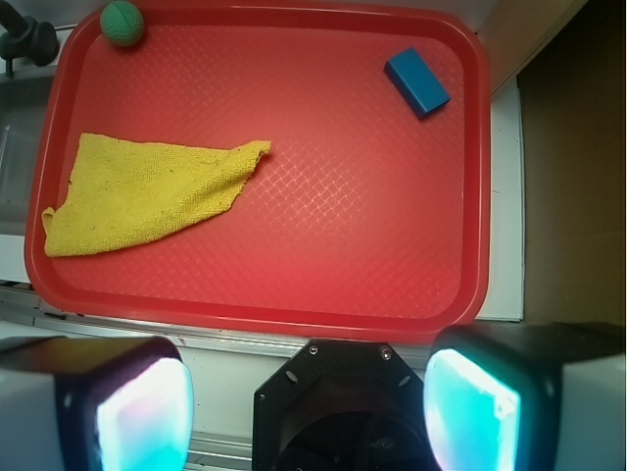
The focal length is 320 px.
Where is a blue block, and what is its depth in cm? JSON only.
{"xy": [417, 82], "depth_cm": 33.2}
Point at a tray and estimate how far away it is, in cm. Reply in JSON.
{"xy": [293, 319], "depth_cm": 31.4}
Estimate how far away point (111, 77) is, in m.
0.353
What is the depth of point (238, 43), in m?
0.354
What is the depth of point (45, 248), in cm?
33.8
